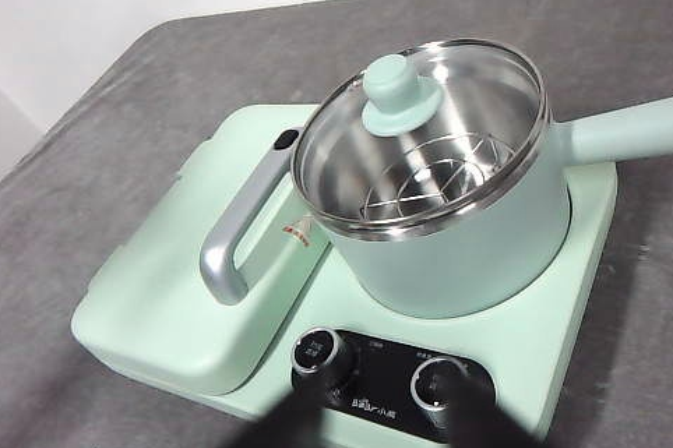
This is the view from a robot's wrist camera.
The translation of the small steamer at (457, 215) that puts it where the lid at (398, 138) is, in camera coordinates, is 3 cm to the left, 5 cm up and 5 cm forward.
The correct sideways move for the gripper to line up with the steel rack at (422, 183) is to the right.
